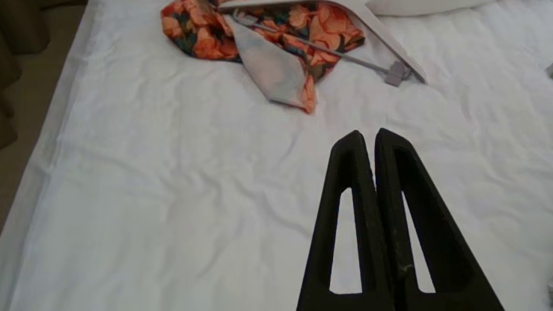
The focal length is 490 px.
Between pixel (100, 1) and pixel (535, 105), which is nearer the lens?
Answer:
pixel (535, 105)
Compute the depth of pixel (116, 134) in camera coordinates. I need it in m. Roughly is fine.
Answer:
0.81
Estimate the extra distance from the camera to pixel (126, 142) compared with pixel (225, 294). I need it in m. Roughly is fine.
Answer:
0.18
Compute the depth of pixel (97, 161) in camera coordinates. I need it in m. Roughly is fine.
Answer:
0.77
